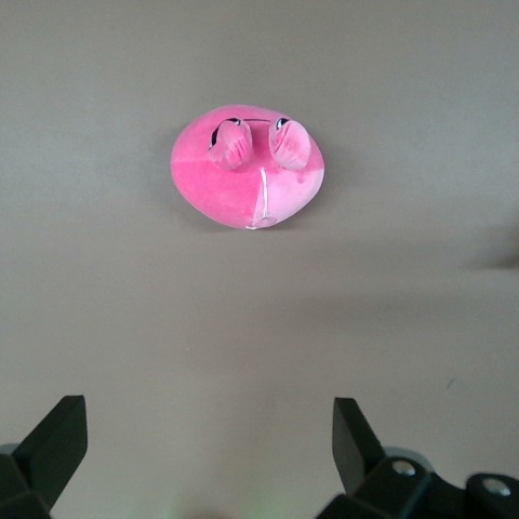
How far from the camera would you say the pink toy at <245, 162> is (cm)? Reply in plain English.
It's roughly 45.5 centimeters from the lens.

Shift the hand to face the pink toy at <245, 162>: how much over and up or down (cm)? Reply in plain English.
Slide 2.1 centimeters right and 14.6 centimeters up.

